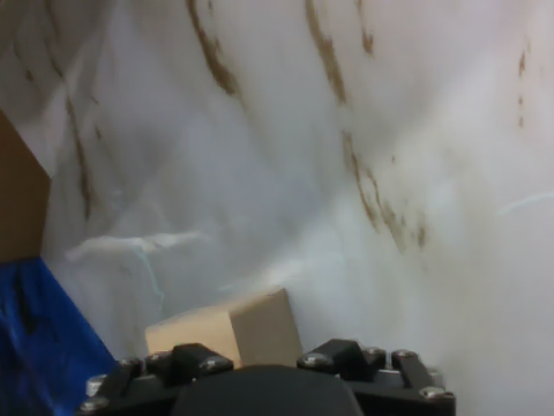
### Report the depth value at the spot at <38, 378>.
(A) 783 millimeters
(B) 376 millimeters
(B) 376 millimeters

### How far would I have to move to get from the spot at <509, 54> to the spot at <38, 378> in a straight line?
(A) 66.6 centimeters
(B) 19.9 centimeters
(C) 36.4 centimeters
(C) 36.4 centimeters

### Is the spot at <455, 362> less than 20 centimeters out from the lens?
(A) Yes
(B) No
(B) No

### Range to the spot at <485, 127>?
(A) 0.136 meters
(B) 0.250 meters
(B) 0.250 meters

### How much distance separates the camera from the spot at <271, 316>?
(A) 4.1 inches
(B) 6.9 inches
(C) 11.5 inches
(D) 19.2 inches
(C) 11.5 inches

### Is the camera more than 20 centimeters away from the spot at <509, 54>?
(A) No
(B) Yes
(B) Yes

